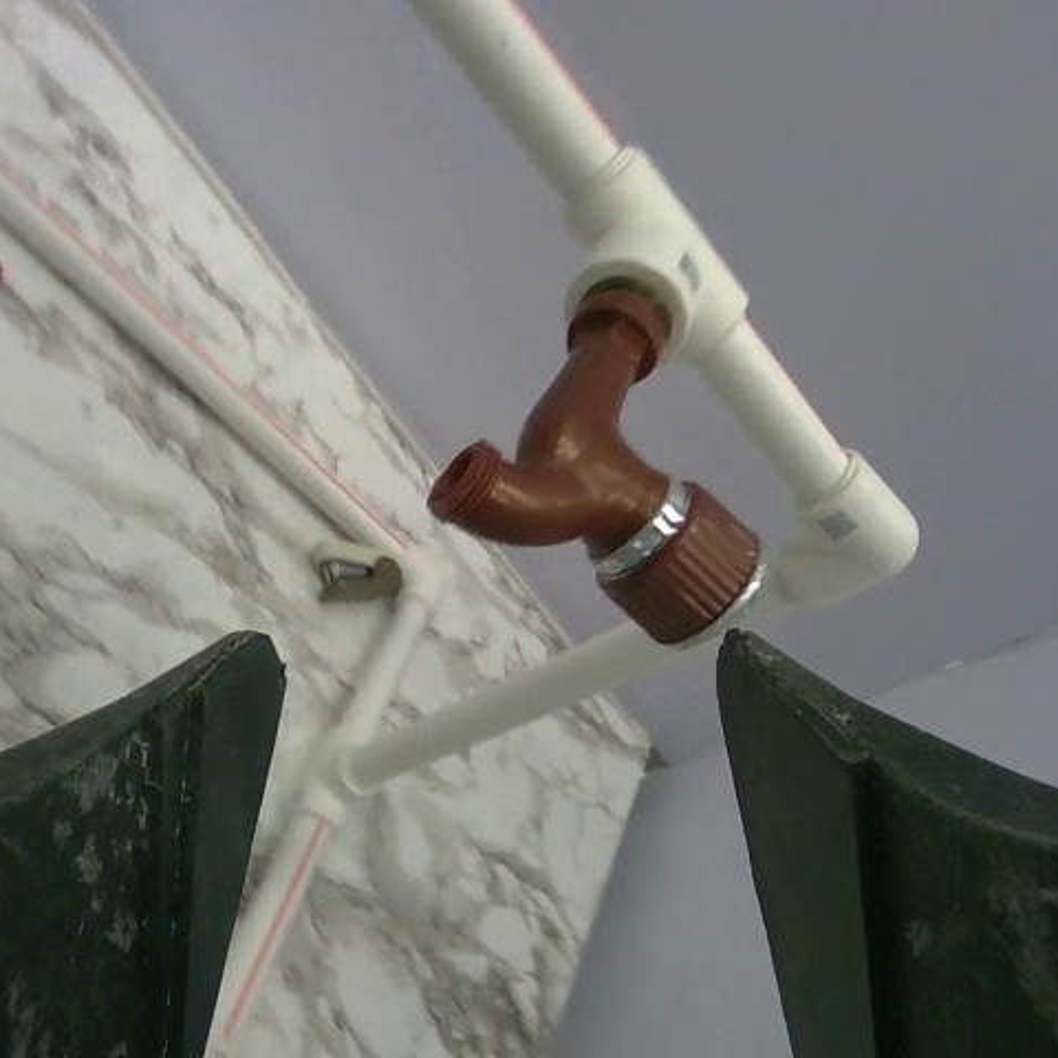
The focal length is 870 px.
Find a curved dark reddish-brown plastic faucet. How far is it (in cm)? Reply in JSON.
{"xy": [677, 560], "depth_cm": 20.4}
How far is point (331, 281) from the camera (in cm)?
73.9
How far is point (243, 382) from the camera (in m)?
0.65
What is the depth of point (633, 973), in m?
0.66
